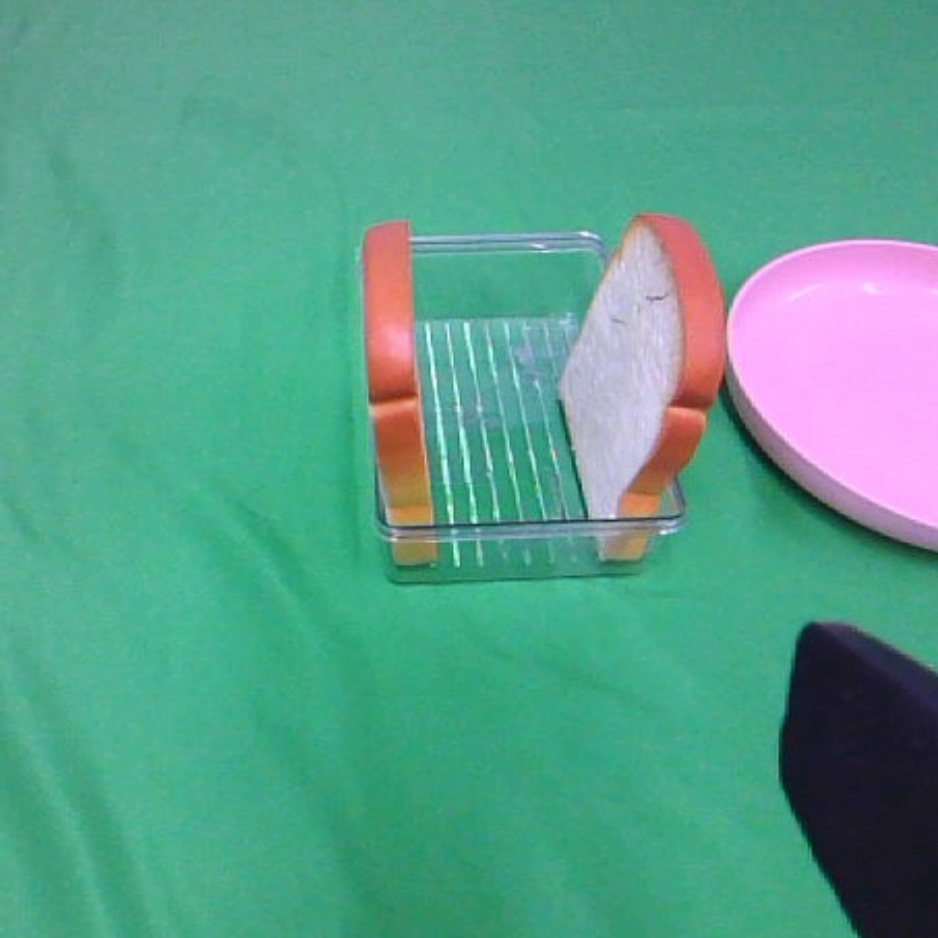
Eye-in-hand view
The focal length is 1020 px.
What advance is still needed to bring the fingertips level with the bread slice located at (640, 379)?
30.8 cm

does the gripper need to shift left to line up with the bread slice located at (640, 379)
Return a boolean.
false

